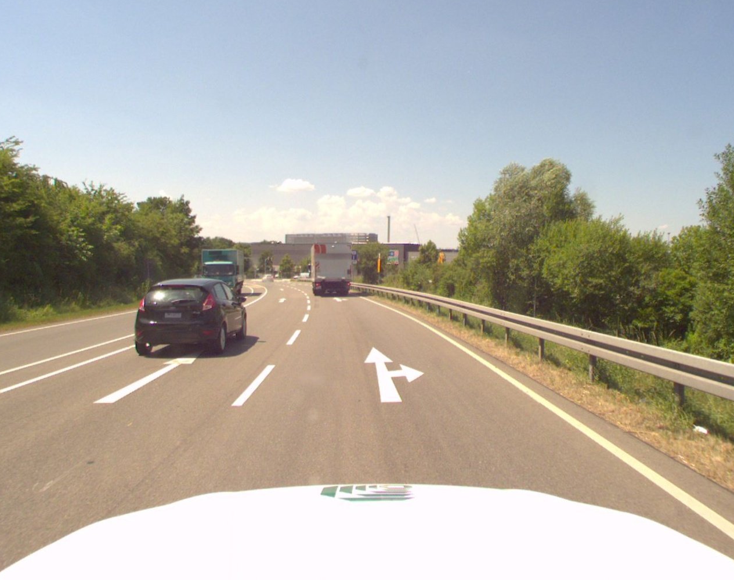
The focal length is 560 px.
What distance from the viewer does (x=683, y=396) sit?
230 inches

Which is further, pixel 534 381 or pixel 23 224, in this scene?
pixel 23 224

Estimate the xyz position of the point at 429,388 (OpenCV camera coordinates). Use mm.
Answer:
(822, 1288, 7536)

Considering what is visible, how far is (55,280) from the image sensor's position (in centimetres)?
2889

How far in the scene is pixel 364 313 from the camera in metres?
21.9

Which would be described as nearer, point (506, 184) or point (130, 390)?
point (130, 390)

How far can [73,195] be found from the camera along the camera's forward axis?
34.0 meters

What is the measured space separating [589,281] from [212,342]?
21664 mm

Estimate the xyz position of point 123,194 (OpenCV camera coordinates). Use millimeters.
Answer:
(-18118, -7017, 41463)

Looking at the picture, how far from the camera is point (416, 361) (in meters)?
9.83

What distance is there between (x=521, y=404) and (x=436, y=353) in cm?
428

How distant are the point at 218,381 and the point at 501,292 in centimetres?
3930

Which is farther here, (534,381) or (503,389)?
(534,381)

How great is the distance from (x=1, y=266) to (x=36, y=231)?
5646 mm

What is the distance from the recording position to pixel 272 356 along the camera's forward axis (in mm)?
10671

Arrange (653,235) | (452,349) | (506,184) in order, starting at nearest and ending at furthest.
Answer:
(452,349) → (653,235) → (506,184)

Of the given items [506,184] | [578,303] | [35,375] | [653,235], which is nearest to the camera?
[35,375]

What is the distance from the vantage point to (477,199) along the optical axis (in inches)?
1633

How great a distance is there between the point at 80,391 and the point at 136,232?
3891cm

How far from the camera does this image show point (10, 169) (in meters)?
25.6

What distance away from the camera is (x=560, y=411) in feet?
20.4

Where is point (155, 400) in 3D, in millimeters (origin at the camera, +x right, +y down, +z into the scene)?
(-2629, 1353, 7013)

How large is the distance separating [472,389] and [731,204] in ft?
43.4
